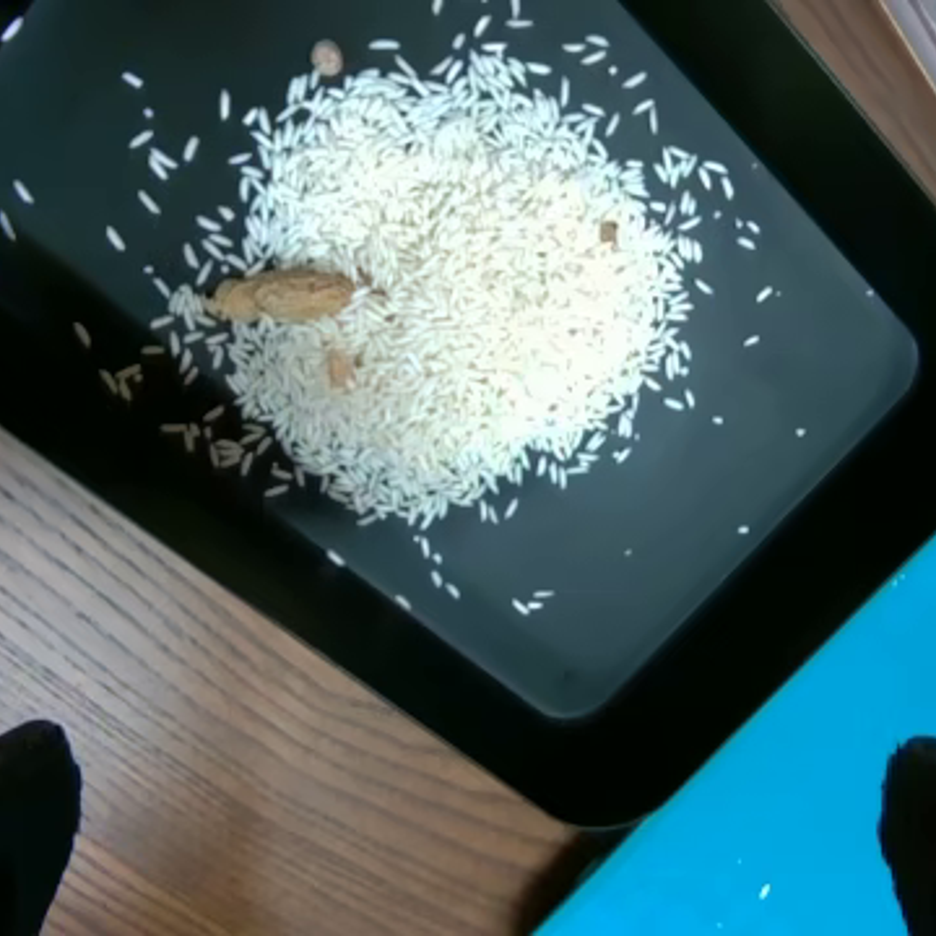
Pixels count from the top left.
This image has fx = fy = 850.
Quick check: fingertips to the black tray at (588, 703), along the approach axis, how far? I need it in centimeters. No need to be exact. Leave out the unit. 14
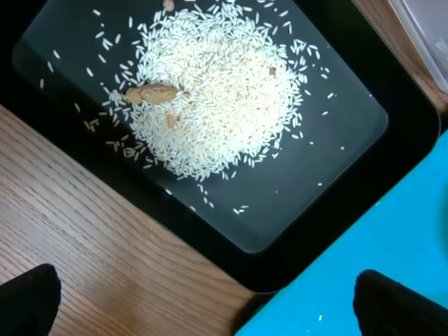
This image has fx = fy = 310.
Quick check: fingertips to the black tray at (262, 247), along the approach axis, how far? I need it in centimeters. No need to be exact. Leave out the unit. 15
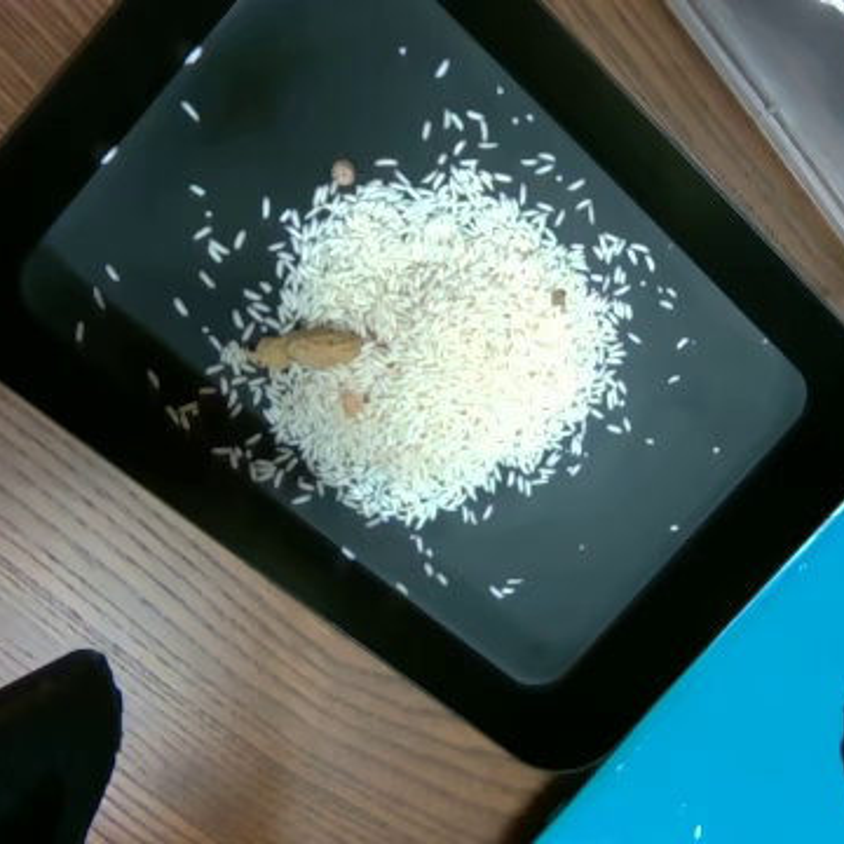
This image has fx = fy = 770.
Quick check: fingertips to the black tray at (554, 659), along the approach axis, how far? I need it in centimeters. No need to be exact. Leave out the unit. 16
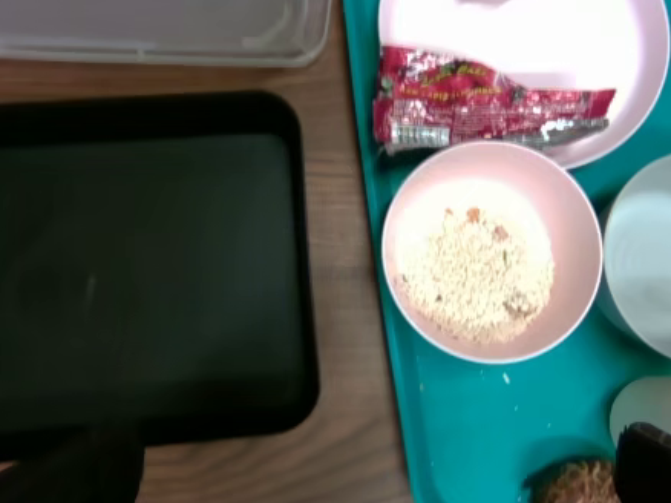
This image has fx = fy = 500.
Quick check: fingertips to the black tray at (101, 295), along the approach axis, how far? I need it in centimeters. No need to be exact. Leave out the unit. 18
